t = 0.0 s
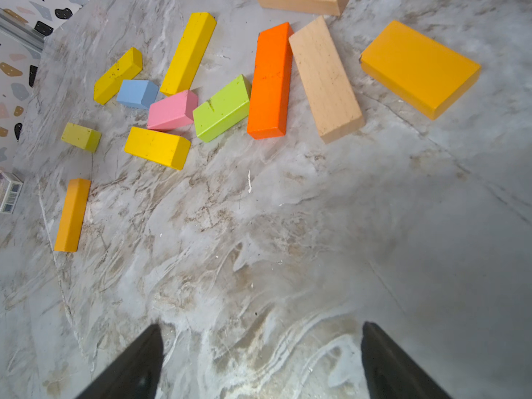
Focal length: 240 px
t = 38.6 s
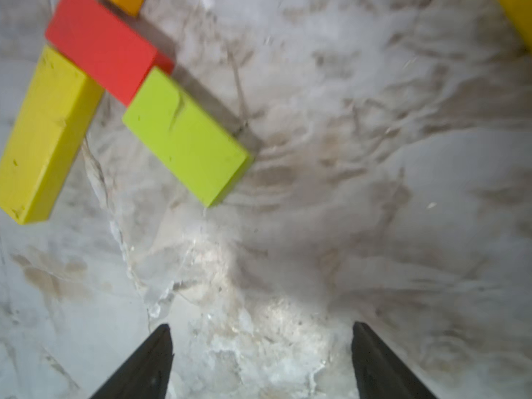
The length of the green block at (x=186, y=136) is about 6 cm.
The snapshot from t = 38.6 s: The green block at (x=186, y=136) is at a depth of 11 cm.
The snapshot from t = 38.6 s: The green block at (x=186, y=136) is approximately 3 cm in width.
